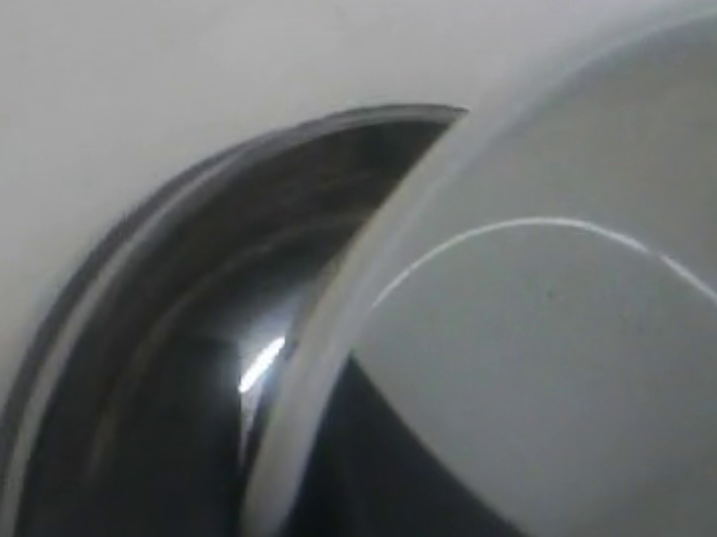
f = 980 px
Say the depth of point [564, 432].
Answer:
17.3 centimetres
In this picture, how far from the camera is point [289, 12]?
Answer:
24.7 centimetres
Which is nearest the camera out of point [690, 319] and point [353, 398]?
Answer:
Point [353, 398]
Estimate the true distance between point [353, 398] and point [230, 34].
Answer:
15.7 centimetres
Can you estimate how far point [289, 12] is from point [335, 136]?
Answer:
3.4 centimetres
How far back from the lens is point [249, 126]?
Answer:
23.8 centimetres
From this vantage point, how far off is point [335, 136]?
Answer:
24.7 centimetres
